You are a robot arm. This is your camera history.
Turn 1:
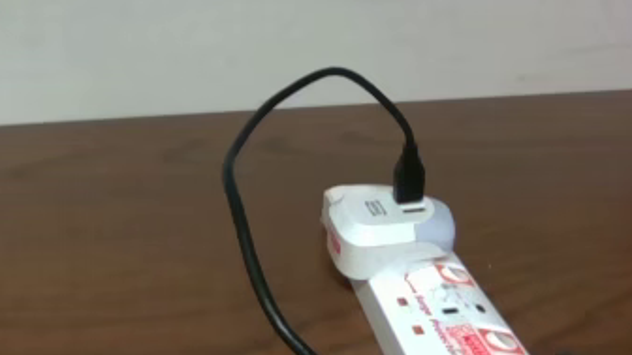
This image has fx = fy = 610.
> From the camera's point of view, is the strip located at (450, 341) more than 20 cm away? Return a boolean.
True
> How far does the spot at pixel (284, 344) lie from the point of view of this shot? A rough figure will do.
About 34 cm from the camera.
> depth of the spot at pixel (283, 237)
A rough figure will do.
43 cm.
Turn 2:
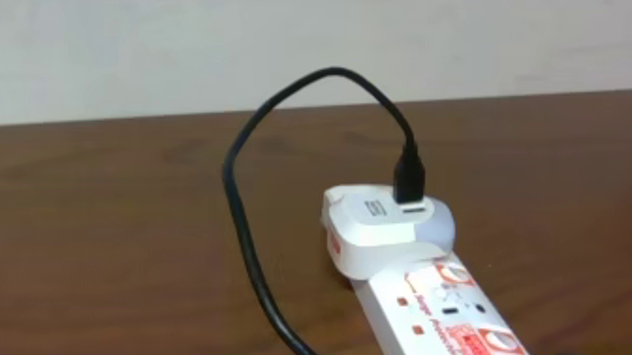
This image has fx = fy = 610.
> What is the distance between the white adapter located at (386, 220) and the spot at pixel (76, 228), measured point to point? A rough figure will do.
Looks like 22 cm.
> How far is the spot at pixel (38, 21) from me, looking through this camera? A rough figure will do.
Depth: 54 cm.
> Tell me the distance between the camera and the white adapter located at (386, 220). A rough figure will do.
That's 36 cm.
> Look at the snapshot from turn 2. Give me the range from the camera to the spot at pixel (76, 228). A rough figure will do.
About 42 cm.
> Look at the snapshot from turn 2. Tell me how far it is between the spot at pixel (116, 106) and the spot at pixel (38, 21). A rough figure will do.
I get 11 cm.
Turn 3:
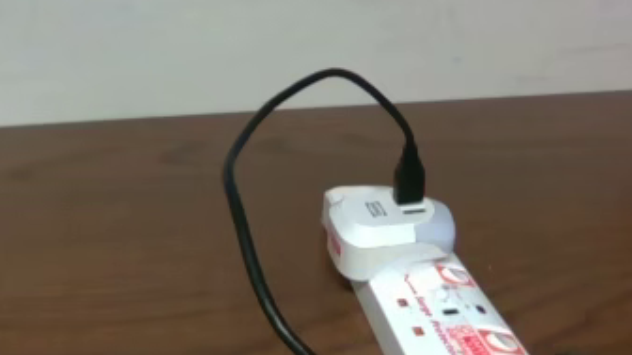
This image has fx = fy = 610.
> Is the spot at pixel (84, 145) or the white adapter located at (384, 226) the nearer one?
The white adapter located at (384, 226).
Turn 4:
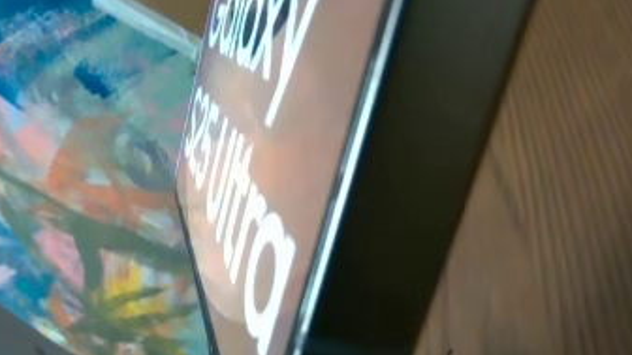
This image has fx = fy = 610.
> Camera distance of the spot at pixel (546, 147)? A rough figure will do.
42 cm from the camera.
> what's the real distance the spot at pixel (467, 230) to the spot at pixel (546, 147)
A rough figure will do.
~7 cm
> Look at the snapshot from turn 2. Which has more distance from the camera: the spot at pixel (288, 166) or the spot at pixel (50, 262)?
The spot at pixel (288, 166), I'd say.
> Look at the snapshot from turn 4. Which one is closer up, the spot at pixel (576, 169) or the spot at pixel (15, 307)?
The nearer one is the spot at pixel (576, 169).
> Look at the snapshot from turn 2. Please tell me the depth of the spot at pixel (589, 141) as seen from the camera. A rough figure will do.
It's 60 cm away.
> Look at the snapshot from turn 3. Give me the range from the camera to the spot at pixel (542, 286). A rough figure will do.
That's 40 cm.
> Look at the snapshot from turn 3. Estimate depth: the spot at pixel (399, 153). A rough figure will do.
Somewhere near 56 cm.
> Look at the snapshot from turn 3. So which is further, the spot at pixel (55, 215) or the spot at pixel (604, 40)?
The spot at pixel (604, 40).
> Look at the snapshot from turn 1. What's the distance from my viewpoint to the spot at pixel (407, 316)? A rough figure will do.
Roughly 33 cm.
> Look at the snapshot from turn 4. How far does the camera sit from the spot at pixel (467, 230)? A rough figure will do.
It's about 44 cm away.
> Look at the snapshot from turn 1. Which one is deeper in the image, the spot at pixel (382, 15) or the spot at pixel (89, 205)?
The more distant is the spot at pixel (382, 15).
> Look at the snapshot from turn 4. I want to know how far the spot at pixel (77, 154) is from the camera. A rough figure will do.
Maybe 97 cm.
